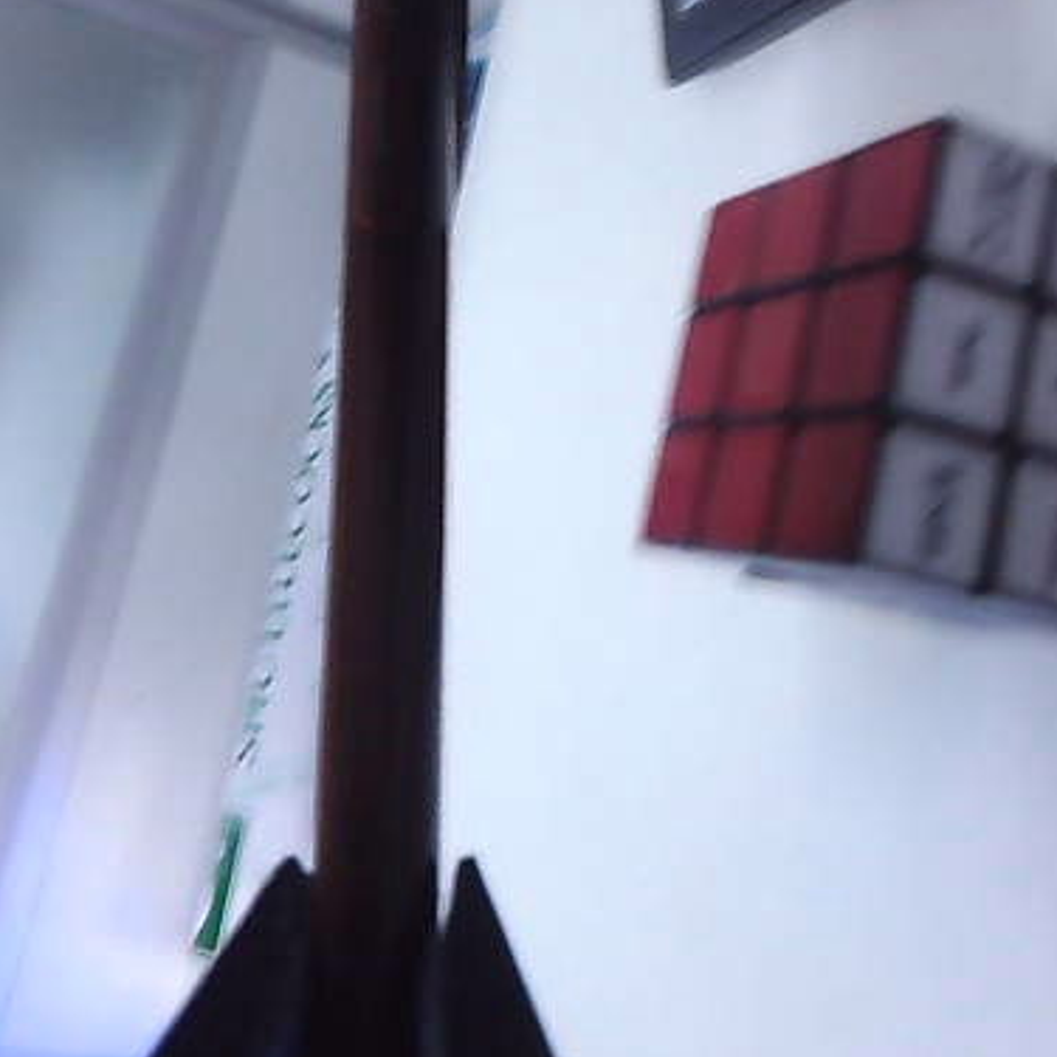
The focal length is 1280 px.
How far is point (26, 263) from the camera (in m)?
0.700
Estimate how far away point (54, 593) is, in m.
0.679
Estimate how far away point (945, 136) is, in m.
0.156
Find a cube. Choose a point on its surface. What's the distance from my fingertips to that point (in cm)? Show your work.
Where the fingertips would meet: at (386, 886), depth ≈ 9.6 cm
Cube: at (962, 362), depth ≈ 15.4 cm
Ahead = object depth − fingertip depth = 15.4 − 9.6 = 5.8 cm
Right of the fingertips ≈ 6.3 cm
Down from the fingertips ≈ -4.0 cm
Straight-line distance = √(ahead² + right² + down²) = √(5.8² + 6.3² + (-4.0)²) = 9.5 cm
